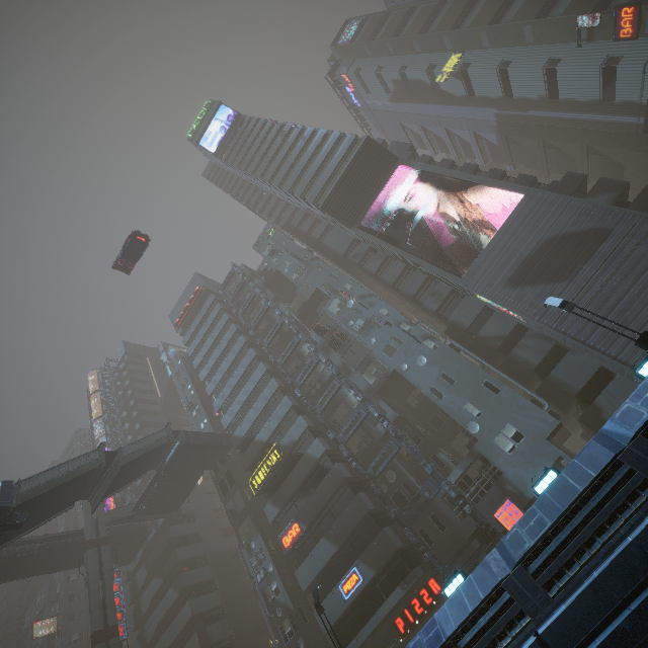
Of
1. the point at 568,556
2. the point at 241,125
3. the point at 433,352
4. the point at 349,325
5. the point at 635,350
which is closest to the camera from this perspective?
the point at 568,556

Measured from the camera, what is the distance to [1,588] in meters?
78.3

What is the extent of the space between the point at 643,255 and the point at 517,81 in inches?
1360

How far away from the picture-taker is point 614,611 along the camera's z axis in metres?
9.54

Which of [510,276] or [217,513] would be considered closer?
[510,276]

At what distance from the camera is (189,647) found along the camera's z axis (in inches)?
1331

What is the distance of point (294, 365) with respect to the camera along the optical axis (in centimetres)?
3841

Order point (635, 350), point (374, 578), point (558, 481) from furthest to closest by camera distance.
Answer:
point (374, 578) > point (635, 350) > point (558, 481)

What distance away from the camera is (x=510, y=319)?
2670 cm

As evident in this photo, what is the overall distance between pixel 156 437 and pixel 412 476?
2490 centimetres

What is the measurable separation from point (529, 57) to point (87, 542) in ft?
251

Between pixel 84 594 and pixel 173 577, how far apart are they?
96.0 ft

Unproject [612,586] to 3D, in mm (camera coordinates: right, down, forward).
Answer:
(8606, 7850, 9680)

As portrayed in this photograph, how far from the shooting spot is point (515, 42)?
40.5 meters

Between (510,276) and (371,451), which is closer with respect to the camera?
(510,276)

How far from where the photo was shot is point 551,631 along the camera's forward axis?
10.2 meters

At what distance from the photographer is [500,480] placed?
22.6 m

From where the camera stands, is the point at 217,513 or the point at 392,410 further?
the point at 217,513

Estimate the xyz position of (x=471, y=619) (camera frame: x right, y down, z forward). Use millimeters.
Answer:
(5407, 10832, 11891)

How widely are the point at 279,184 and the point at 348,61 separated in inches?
1584

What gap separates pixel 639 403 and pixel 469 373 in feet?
49.1

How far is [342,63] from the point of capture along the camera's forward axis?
65.5m

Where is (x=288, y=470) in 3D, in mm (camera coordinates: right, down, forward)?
(-3425, 13942, 30875)
